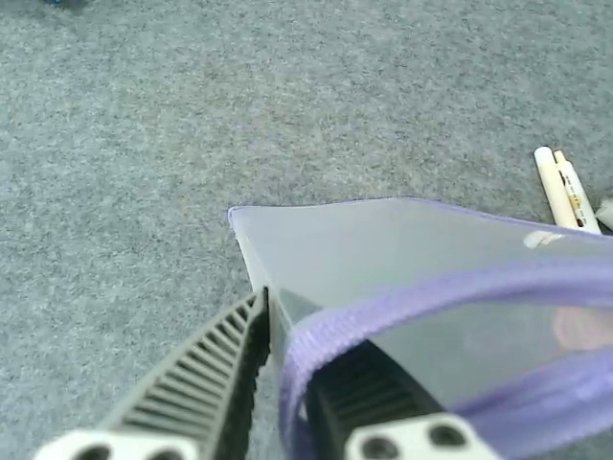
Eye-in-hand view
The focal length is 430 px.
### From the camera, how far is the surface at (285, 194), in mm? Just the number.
305

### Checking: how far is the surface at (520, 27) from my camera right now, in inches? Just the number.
14.4

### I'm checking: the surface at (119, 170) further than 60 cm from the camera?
no

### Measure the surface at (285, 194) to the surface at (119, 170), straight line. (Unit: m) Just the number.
0.119

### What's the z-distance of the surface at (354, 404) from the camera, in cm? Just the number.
8.8

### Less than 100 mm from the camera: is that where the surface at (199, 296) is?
no

